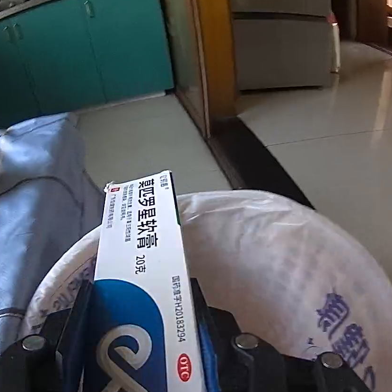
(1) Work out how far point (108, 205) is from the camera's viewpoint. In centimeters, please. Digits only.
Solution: 15.2
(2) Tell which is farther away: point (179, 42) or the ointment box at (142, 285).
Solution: point (179, 42)
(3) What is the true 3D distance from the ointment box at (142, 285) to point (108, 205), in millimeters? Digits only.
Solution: 61
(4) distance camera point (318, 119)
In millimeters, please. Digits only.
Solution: 1460
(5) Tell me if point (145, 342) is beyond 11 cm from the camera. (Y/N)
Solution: N.
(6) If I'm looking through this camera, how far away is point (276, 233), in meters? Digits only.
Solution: 0.265
